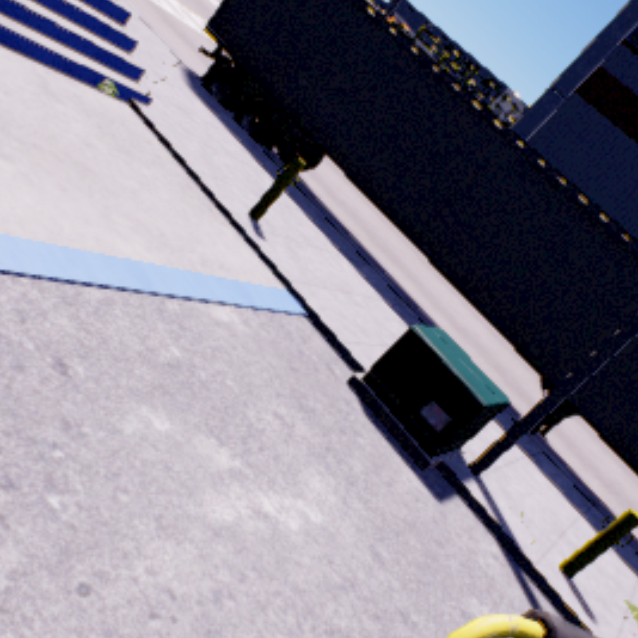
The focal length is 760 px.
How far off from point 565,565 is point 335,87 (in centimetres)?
1094

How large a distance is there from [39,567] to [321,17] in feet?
49.4

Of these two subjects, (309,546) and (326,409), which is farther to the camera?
(326,409)

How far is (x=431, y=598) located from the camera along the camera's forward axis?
712cm

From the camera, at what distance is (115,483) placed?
515cm

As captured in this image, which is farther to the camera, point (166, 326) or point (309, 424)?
point (309, 424)

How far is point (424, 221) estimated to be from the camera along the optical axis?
15.5 metres

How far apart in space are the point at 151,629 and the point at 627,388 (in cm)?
1122

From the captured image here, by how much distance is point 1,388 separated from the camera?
506 centimetres

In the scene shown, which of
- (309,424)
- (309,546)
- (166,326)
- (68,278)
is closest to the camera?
(309,546)

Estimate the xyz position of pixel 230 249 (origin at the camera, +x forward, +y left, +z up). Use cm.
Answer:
(1061, 125, 96)

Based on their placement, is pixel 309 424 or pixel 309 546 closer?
pixel 309 546

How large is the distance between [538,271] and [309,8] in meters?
7.80

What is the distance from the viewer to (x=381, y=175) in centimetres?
1598

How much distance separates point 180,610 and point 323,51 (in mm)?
14316

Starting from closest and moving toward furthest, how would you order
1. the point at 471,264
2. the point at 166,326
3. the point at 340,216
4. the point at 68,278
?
the point at 68,278 < the point at 166,326 < the point at 471,264 < the point at 340,216

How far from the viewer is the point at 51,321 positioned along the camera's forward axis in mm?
6112

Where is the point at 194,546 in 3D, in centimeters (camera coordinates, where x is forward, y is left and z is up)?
(525, 87, -158)

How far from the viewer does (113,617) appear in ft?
14.0

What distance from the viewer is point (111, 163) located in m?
9.82

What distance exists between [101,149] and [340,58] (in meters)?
8.09

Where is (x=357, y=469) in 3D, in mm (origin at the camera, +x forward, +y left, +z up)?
(8140, -389, -1609)

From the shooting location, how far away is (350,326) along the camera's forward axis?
454 inches
